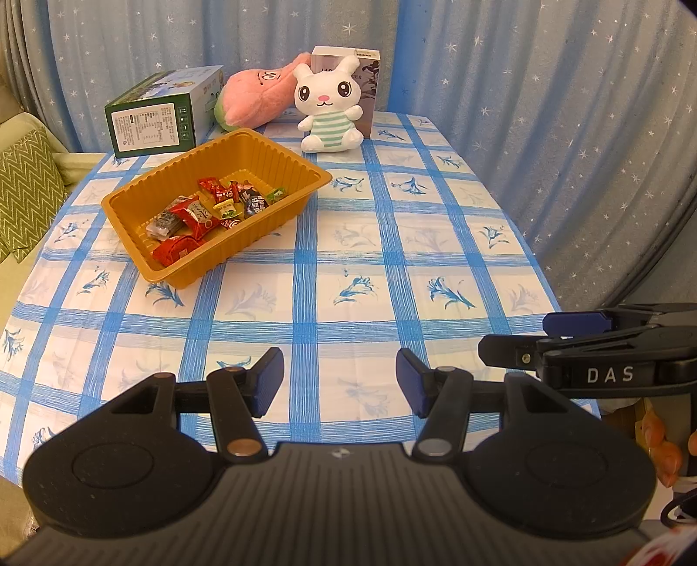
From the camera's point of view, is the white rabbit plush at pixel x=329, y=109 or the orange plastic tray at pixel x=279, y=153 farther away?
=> white rabbit plush
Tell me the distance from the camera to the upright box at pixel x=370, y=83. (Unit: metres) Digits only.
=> 0.561
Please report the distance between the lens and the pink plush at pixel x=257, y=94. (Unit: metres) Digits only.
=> 0.572
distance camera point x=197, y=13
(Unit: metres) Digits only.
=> 0.619
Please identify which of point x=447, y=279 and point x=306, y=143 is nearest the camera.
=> point x=447, y=279
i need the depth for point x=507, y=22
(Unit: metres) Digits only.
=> 0.537
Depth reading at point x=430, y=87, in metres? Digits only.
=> 0.747
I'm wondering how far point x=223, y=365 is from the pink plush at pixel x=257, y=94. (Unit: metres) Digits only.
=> 0.532
